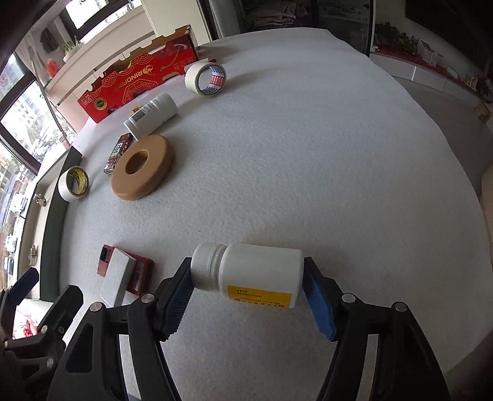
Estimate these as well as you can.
The breadth of the white pill bottle at x=255, y=272 is about 3.2 centimetres.
